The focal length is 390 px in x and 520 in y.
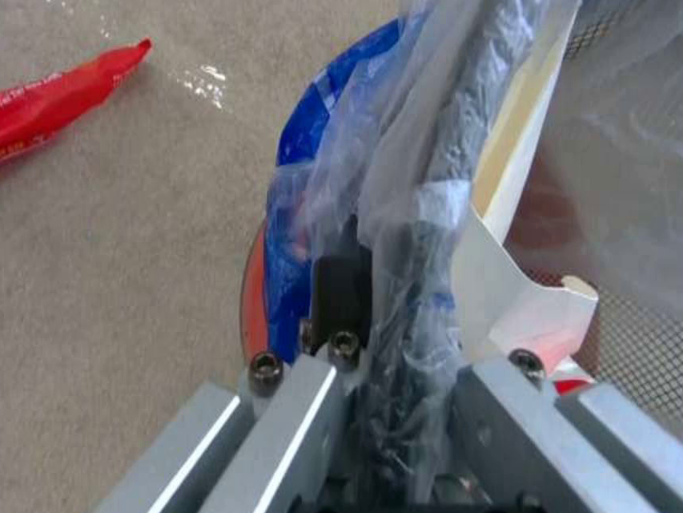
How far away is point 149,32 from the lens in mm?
453

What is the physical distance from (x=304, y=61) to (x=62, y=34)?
0.28m

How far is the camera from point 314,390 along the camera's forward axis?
0.08 m

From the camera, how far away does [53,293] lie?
34.9cm

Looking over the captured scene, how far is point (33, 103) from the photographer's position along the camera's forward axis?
1.152ft

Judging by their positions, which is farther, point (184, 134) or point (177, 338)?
point (184, 134)

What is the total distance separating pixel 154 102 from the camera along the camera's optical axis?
1.421 feet

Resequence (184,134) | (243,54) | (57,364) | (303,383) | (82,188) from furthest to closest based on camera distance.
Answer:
1. (243,54)
2. (184,134)
3. (82,188)
4. (57,364)
5. (303,383)

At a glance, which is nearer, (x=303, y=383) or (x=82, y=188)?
(x=303, y=383)

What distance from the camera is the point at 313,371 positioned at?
87 mm

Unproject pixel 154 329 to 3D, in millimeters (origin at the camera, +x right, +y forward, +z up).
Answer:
(-183, 377, -53)

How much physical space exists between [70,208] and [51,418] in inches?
5.79

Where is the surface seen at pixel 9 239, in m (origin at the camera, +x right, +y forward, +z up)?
(-0.302, 0.345, 0.012)

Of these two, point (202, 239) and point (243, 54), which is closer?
point (202, 239)

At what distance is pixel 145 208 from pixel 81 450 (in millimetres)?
177

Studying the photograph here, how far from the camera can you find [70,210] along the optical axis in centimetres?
37.2

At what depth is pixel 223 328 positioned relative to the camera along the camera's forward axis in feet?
1.33

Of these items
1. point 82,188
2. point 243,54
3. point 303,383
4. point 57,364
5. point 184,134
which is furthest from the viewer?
point 243,54

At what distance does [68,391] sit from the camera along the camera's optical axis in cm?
33.7

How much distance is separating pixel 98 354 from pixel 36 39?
0.857 ft

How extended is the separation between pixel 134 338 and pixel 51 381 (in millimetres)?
69

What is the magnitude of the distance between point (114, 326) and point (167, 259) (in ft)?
0.22

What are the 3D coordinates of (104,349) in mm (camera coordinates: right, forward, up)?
(-219, 356, -64)
